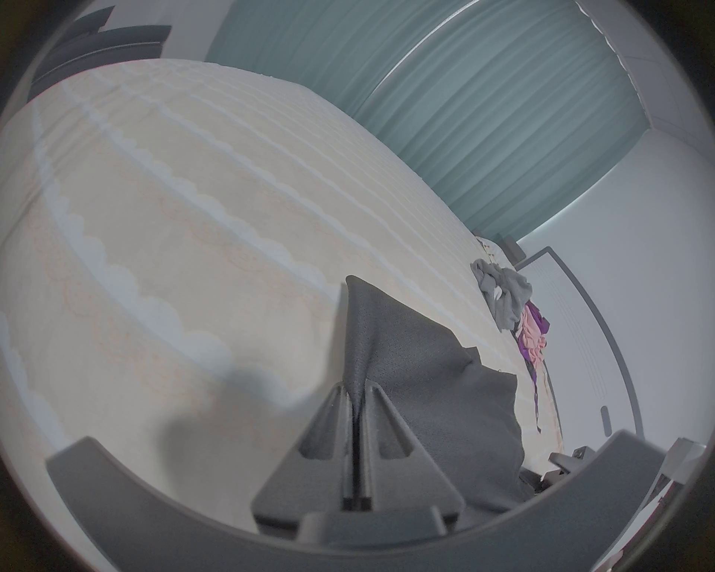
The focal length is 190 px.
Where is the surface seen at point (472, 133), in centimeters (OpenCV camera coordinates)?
(80.6, -107.0, 100.2)

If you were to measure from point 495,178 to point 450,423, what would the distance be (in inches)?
67.54

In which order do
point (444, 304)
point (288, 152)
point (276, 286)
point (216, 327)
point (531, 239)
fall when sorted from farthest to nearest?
point (531, 239) > point (444, 304) > point (288, 152) > point (276, 286) > point (216, 327)

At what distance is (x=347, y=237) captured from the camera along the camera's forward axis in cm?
18.9

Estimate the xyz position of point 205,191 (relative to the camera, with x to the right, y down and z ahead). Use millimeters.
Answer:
(-111, -70, 110)

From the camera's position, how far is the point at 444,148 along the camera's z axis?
1.13m

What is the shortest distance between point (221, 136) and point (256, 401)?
0.797ft

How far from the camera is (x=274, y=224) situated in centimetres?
13.7

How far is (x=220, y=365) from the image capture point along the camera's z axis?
0.07m

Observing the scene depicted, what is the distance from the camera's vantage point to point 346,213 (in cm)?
21.3

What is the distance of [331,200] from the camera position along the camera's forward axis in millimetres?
209

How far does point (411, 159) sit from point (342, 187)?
135.0 centimetres

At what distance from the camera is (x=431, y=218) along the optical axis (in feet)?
1.70

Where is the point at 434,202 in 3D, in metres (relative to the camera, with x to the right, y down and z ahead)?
(0.340, -0.372, 0.779)

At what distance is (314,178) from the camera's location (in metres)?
0.21

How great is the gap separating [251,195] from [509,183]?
1795 mm

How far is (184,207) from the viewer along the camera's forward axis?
3.72 inches

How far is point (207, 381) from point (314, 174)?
0.24 meters

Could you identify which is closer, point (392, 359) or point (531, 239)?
point (392, 359)

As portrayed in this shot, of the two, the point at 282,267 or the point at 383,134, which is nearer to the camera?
the point at 282,267

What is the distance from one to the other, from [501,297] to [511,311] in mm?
50

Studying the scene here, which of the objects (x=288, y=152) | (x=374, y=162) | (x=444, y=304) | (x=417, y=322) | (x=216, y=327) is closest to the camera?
(x=216, y=327)

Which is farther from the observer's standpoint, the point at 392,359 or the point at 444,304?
the point at 444,304
